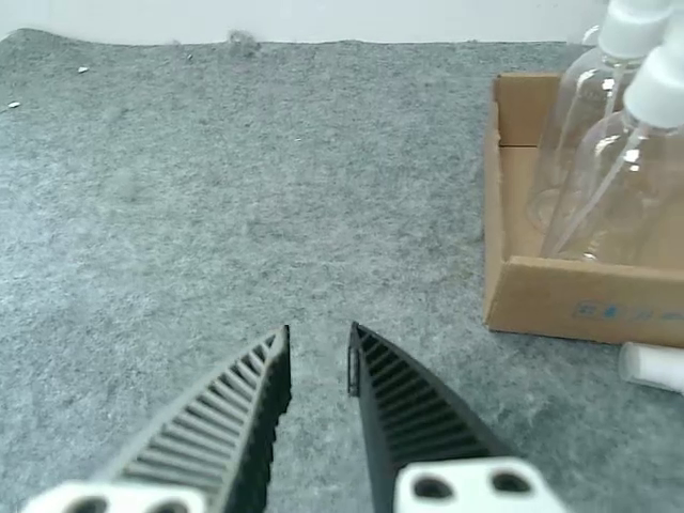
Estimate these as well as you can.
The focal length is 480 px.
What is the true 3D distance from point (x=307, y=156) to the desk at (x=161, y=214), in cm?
10.9
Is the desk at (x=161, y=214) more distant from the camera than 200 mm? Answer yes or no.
yes
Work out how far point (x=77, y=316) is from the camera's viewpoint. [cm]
27.4
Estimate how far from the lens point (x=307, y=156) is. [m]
0.350
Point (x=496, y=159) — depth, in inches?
10.0
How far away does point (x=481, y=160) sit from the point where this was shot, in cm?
32.7
